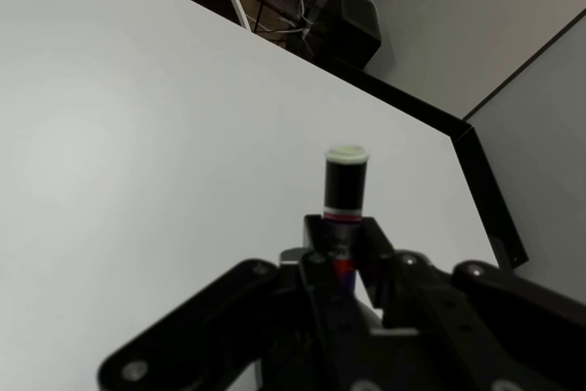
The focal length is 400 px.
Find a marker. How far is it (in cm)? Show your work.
Location: (346, 156)
Endpoints: (323, 214), (361, 219)
Apparent size = sqrt((361 - 323)^2 + (219 - 214)^2) = 38 px
Actual size: about 1.5 cm
Depth = focal length * actual size / apparent size = 400 * 1.5 / 38 = 15.8 cm
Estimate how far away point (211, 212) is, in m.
0.362
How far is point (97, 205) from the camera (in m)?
0.313
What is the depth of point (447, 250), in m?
0.506
